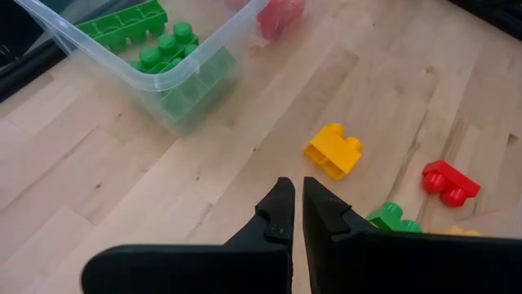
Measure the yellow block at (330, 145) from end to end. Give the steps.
Real span ≈ 6.1 cm
Opposite edges: (317, 134), (353, 165)
Span in pixels = √((353 − 317)² + (165 − 134)²) = 48 px
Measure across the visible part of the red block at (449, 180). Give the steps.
Real span ≈ 4.1 cm
Opposite edges: (440, 195), (457, 171)
Span in pixels = √((457 − 440)² + (195 − 171)²) = 29 px
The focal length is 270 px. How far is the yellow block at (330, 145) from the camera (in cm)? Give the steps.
Distance = focal length × real span ÷ span in pixels = 270 × 6.1 ÷ 48 = 34.3 cm
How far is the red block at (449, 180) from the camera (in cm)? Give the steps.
Distance = focal length × real span ÷ span in pixels = 270 × 4.1 ÷ 29 = 38.2 cm
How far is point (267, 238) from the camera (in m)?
0.068
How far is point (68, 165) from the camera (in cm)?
32.1
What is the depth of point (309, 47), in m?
0.455
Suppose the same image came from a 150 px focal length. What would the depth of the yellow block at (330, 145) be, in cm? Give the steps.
Distance = focal length × real span ÷ span in pixels = 150 × 6.1 ÷ 48 = 19.1 cm
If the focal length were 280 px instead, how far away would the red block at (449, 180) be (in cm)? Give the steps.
Distance = focal length × real span ÷ span in pixels = 280 × 4.1 ÷ 29 = 39.6 cm
